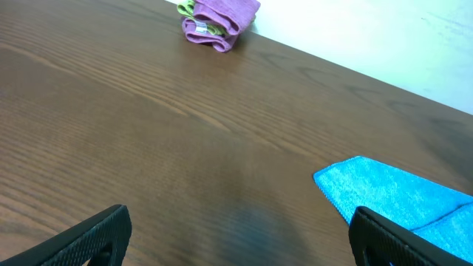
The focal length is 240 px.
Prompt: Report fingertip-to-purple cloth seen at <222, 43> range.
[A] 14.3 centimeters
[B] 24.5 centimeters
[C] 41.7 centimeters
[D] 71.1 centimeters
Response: [C] 41.7 centimeters

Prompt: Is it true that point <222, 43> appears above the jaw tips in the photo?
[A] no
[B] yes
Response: [B] yes

